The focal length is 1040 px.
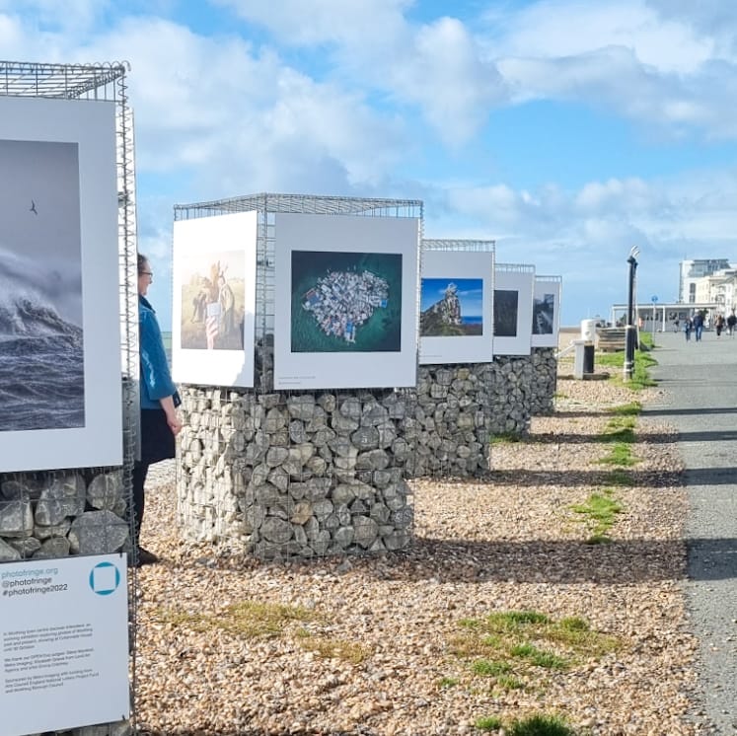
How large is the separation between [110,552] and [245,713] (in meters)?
1.42

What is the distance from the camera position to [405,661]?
661 centimetres

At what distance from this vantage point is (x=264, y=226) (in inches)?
361

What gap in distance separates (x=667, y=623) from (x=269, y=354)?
4059 mm

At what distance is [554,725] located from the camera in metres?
5.47

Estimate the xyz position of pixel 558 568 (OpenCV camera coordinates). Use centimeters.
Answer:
(170, 179, 927)

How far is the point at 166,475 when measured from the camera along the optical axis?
52.0 ft

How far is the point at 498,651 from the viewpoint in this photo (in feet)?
22.4

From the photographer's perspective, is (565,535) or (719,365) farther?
(719,365)

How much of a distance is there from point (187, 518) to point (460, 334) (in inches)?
240

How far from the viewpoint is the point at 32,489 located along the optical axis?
15.9 ft

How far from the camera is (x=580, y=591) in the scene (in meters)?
8.49

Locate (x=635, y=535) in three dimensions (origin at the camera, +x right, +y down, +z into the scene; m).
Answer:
(2.76, 1.73, 10.71)

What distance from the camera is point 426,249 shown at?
15500 millimetres

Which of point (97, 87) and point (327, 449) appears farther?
point (327, 449)

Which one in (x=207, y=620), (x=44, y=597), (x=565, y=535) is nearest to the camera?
(x=44, y=597)

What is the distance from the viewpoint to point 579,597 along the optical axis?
8.30 meters

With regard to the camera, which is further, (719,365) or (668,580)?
(719,365)

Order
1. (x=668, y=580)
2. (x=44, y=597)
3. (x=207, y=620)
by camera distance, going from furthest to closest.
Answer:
(x=668, y=580) → (x=207, y=620) → (x=44, y=597)

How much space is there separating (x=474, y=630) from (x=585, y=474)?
26.9 ft

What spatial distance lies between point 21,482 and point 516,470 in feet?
38.1

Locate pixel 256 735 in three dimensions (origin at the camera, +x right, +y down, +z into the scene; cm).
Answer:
(-59, 193, 546)

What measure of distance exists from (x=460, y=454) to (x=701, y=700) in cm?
911
